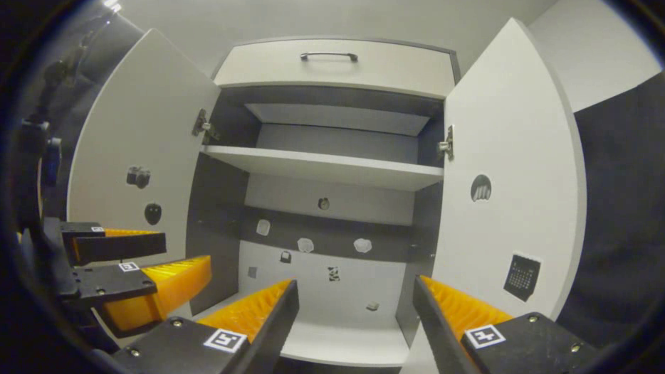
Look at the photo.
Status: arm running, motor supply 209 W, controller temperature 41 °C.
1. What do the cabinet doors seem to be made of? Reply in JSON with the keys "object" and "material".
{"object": "cabinet doors", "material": "painted or laminated wood board"}
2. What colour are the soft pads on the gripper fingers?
Orange-yellow
3. Please compute the straight-line distance between the surface at (227, 97) and the dark handle at (328, 56). Report lengths in millimetres.
262mm
4. Is the surface at (227, 97) or the dark handle at (328, 56) the nearer one?
the dark handle at (328, 56)
5. Tell me how far into the scene the surface at (349, 295) sits, measured from the camera. Report lengths in millimetres.
575mm
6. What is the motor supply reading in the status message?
The motor supply reading is 209 W.
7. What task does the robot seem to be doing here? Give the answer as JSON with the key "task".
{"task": "reaching towards an open, empty cabinet, perhaps to open or close its doors"}
